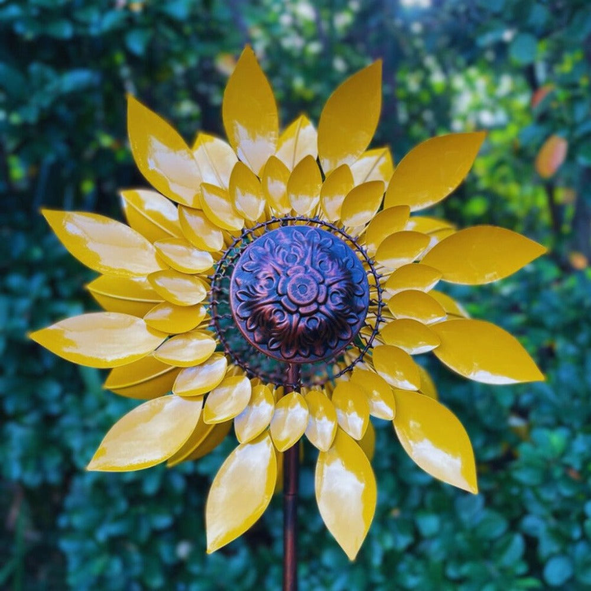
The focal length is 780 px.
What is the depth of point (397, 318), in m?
0.84
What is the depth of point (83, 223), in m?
0.84
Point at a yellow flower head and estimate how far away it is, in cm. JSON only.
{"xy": [286, 299], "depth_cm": 79.2}
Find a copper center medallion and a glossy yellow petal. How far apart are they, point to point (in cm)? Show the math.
Copper center medallion: at (299, 294), depth ≈ 79.3 cm
Glossy yellow petal: at (100, 339), depth ≈ 82.3 cm
Difference across the image ≈ 21.6 cm
Depth difference = 82.3 - 79.3 = 3.0 cm
Straight-line distance = sqrt(difference across the image^2 + depth difference^2) = sqrt(21.6^2 + 3.0^2) = 21.8 cm
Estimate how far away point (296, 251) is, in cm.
80.7
